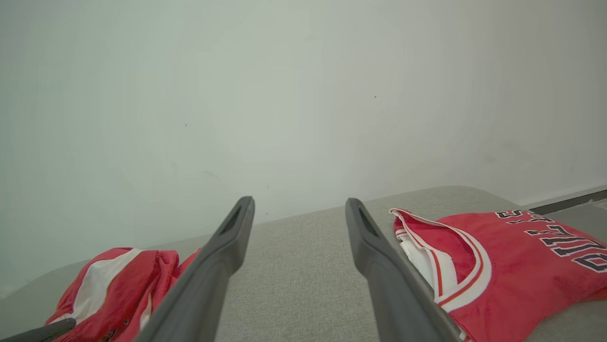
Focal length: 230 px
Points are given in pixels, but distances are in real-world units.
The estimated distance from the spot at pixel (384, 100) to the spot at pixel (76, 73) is 88.4 cm.
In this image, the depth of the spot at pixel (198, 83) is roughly 65.1 cm.
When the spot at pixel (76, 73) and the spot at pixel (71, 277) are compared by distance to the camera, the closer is the spot at pixel (71, 277).
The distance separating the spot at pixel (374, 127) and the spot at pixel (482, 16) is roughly 41.5 cm.
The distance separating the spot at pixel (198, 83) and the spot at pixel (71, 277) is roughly 53.5 cm.
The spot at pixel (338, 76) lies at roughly 65.4 cm from the camera.
